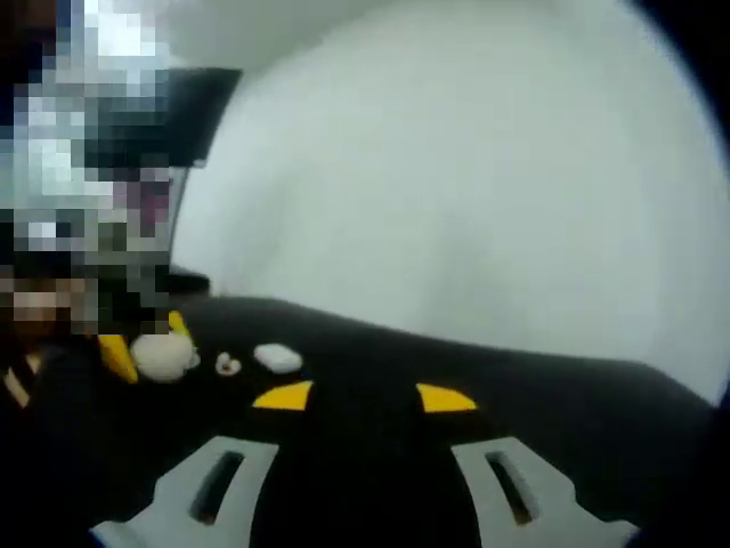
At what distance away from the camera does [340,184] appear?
0.75 meters

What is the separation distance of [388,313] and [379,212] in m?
0.28

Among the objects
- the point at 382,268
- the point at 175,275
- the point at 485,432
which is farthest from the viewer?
the point at 175,275

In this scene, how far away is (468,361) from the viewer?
365mm

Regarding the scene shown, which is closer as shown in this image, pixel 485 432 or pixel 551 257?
pixel 485 432

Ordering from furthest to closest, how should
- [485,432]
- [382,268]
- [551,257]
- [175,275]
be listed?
[175,275]
[382,268]
[551,257]
[485,432]

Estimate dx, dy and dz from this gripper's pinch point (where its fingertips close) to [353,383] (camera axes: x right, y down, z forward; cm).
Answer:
(-2.4, 6.7, 12.7)

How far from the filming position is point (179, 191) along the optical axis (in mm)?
1588

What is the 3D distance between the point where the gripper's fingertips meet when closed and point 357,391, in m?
0.13

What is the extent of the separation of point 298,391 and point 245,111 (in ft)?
5.87

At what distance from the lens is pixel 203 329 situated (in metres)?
0.33

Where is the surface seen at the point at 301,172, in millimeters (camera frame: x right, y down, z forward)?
(-242, -393, 848)

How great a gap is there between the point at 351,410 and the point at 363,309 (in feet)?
1.60

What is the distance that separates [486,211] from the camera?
1.677ft

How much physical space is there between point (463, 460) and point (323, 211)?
793 mm

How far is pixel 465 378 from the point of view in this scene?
0.29m

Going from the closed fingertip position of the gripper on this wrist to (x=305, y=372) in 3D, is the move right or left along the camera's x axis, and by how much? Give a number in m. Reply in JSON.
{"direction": "left", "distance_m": 0.081}

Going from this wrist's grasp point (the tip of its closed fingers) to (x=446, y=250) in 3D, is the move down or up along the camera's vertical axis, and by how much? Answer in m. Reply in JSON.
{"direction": "up", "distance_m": 0.115}

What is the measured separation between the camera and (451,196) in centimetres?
56.0

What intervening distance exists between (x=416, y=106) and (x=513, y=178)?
0.39m

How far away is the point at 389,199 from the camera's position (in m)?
0.65

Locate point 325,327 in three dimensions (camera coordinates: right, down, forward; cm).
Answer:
(-8.7, 11.6, 52.6)

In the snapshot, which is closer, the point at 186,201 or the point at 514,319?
the point at 514,319

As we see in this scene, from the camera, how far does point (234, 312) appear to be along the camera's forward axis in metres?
0.51

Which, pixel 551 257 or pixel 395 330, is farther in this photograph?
pixel 395 330

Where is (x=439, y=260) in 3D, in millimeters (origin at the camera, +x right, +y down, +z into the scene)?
(183, -35, 571)

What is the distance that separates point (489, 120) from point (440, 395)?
27.42 inches
